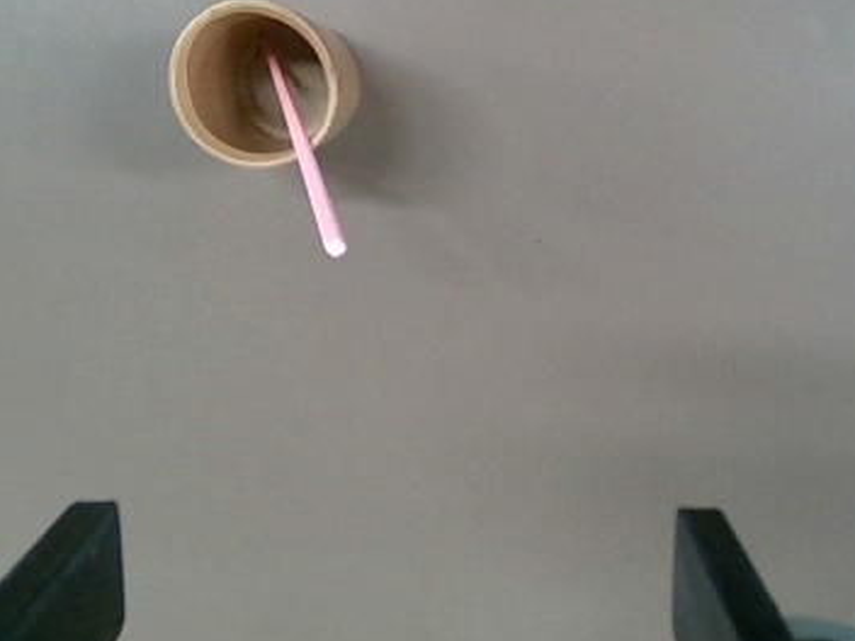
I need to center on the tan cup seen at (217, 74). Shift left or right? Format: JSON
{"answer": "left"}
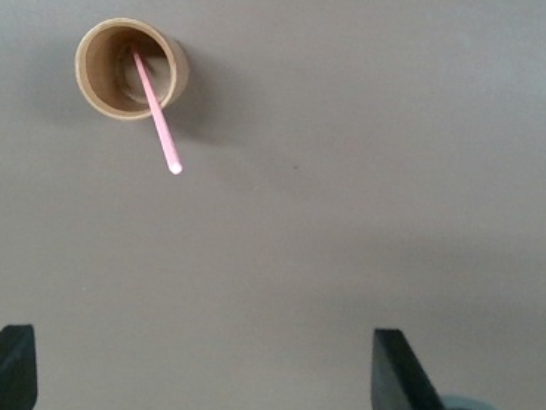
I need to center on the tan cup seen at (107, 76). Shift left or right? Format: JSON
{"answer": "left"}
